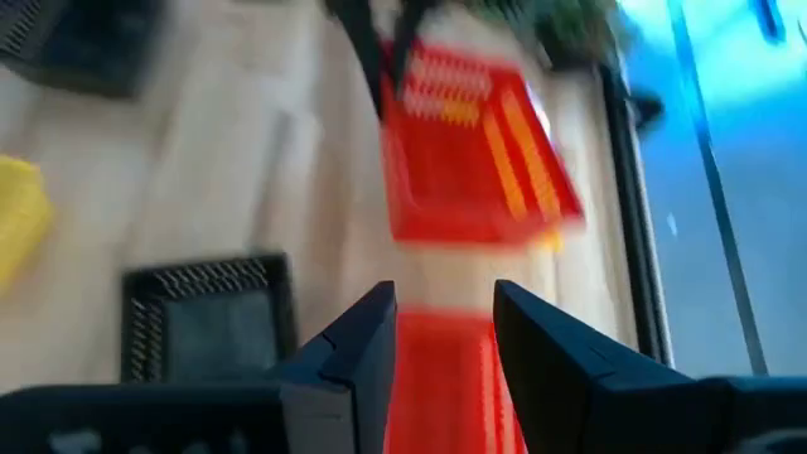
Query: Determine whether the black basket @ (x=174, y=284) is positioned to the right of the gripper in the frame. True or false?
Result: false
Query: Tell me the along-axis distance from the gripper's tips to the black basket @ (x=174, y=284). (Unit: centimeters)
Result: about 18 centimeters
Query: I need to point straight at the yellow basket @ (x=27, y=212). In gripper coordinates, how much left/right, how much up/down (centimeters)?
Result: left 29 centimeters; down 4 centimeters
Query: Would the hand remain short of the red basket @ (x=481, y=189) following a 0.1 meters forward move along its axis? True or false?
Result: true
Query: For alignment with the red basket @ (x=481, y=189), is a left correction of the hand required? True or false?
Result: false
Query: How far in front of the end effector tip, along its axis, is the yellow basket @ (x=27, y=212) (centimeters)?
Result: about 19 centimeters
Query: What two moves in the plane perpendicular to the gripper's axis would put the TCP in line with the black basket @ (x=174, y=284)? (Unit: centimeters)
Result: left 19 centimeters; down 9 centimeters
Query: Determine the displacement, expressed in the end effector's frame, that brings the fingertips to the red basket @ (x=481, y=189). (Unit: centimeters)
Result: right 5 centimeters; down 3 centimeters; forward 21 centimeters
